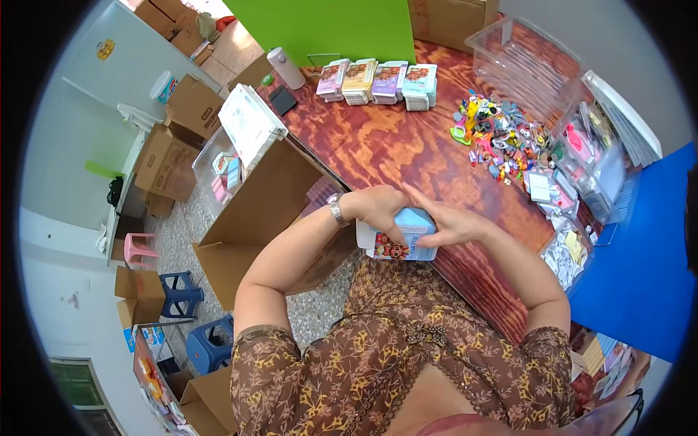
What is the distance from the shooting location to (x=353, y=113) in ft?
2.08

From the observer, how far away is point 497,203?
495 millimetres

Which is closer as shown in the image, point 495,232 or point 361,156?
point 495,232

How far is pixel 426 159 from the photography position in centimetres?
55.4

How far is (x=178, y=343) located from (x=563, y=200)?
2.90 m

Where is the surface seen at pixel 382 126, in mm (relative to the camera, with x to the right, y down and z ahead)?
(55, -270, 598)

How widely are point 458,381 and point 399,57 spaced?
0.78 meters

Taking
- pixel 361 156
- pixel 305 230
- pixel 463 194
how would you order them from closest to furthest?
pixel 305 230
pixel 463 194
pixel 361 156

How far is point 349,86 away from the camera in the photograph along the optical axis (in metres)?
0.59

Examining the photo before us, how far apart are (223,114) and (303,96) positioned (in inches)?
15.98

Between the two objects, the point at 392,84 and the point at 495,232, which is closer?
the point at 495,232

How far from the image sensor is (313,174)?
3.373 feet

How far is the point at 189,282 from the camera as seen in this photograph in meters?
1.43

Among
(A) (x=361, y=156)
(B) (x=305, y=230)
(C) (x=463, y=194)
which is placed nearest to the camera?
(B) (x=305, y=230)

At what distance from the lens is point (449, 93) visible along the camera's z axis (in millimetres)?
574

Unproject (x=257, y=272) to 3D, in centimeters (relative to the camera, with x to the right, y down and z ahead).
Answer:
(-15.0, 7.4, 28.8)

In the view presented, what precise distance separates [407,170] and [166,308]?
1785 mm

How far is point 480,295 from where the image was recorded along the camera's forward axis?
47.2cm

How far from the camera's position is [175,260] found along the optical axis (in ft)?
5.01

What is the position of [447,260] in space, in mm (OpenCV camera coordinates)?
(203, 95, 506)

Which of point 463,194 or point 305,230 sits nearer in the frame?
point 305,230

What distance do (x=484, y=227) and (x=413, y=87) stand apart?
1.438ft

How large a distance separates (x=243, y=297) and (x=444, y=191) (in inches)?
19.21
